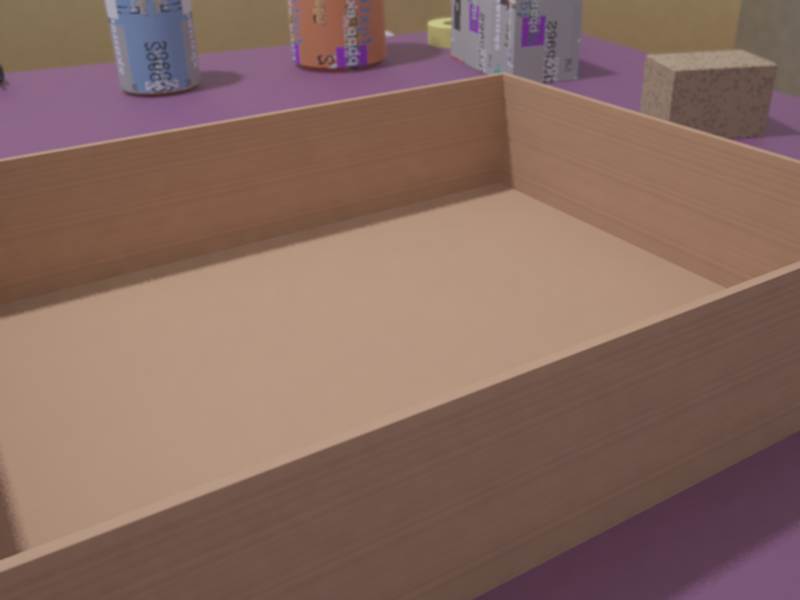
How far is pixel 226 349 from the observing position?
320 mm

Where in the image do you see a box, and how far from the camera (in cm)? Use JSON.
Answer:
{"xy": [710, 91], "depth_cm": 52.9}

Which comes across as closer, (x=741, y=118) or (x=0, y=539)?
(x=0, y=539)

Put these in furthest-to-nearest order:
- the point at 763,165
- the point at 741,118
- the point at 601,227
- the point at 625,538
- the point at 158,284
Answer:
the point at 741,118 → the point at 601,227 → the point at 158,284 → the point at 763,165 → the point at 625,538

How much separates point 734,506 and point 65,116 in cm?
56.6

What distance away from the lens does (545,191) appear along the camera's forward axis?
1.451ft

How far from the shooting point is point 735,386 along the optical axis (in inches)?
9.43

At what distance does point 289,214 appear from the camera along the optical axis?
16.26 inches

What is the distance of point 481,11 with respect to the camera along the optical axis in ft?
2.331

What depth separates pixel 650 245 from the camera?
386 mm

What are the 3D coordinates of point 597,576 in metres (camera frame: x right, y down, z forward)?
(0.052, 0.073, 0.219)

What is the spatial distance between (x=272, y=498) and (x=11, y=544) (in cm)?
10.9

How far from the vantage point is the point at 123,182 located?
1.192 feet

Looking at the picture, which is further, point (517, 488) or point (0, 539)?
point (0, 539)

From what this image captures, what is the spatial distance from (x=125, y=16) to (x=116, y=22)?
0.47 inches

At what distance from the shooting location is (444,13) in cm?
403.7

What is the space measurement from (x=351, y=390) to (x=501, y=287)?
9.8cm

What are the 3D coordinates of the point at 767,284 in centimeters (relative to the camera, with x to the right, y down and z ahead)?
(10.1, -0.4, 22.7)
